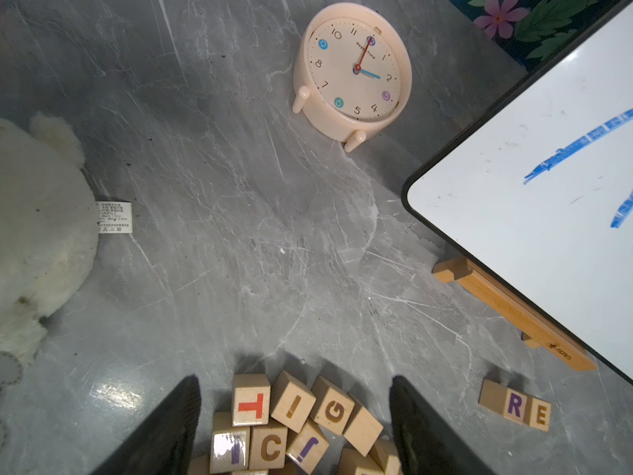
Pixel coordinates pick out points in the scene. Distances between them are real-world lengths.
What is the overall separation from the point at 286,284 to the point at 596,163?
0.804 feet

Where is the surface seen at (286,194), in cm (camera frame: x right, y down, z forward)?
(-3.2, -4.1, 27.2)

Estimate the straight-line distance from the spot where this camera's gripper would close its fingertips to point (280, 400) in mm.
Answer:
151

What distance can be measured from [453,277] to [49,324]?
0.38 metres

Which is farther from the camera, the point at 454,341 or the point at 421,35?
the point at 421,35

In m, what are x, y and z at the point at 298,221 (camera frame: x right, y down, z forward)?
(-0.020, -0.016, 0.273)

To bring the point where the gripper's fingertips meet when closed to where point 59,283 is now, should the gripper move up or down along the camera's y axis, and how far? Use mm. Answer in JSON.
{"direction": "up", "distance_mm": 21}

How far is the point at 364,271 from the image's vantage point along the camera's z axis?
0.29 m

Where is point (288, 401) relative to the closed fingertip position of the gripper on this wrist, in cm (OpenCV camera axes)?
(-1.8, 7.9, 12.9)

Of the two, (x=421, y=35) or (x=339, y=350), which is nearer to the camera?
(x=339, y=350)

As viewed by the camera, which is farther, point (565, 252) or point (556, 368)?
point (556, 368)

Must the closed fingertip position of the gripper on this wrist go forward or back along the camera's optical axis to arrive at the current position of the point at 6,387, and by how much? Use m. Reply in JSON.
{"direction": "forward", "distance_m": 0.032}

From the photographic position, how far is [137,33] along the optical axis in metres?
0.24

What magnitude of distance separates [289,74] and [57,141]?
0.21 metres

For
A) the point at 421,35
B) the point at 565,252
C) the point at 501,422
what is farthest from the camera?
the point at 421,35

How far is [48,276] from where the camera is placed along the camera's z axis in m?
0.16

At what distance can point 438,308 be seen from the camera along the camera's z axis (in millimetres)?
321

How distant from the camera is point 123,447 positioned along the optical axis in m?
0.06

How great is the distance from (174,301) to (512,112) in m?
0.29

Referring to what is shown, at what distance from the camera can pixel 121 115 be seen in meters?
0.23

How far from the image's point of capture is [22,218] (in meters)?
0.13

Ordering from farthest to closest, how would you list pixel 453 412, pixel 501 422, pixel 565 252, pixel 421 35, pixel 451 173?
pixel 421 35, pixel 501 422, pixel 453 412, pixel 565 252, pixel 451 173

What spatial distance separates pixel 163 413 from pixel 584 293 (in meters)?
0.35

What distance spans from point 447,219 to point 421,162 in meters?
0.11

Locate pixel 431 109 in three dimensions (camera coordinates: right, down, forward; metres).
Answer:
(0.145, -0.153, 0.349)

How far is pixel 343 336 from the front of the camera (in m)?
0.28

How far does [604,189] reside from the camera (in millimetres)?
200
